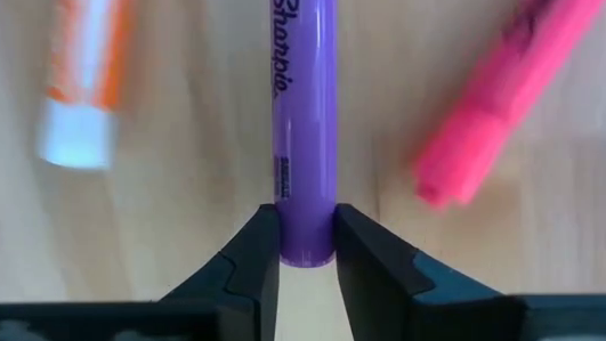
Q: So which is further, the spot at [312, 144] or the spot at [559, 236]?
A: the spot at [559, 236]
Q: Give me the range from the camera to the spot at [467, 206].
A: about 5.0 inches
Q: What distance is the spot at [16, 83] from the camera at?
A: about 4.7 inches
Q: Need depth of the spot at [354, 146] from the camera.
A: about 4.8 inches
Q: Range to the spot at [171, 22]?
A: about 4.5 inches
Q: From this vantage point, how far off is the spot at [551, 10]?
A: about 3.9 inches
